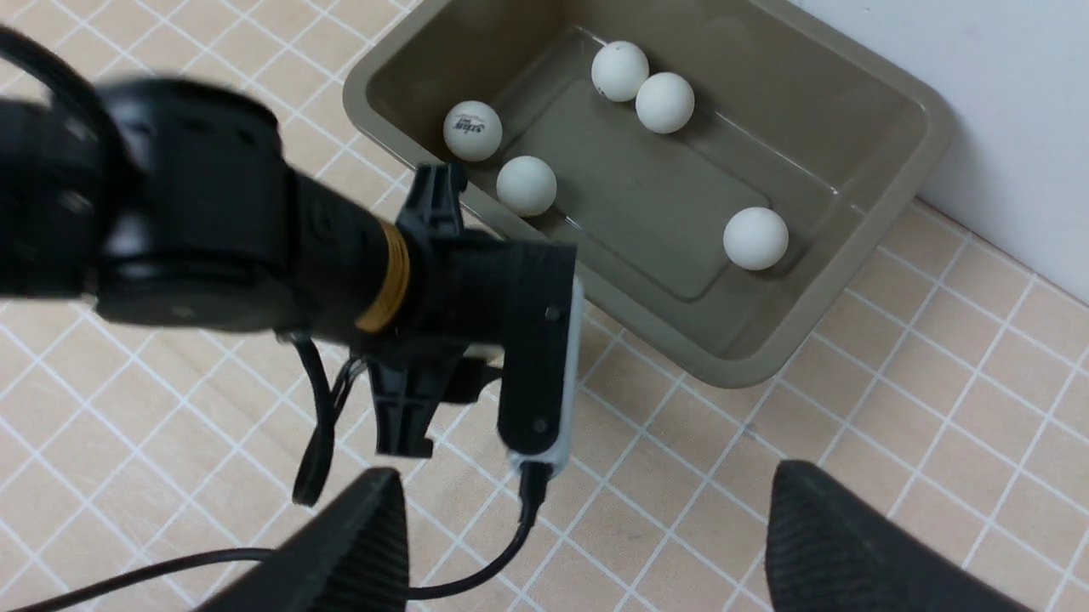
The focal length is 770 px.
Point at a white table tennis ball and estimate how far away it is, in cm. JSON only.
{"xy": [754, 236], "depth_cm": 48.8}
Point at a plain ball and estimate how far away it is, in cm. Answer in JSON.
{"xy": [527, 179], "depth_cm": 50.0}
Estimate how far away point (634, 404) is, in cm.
48.3
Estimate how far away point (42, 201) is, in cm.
19.3
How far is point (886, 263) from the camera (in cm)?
51.7
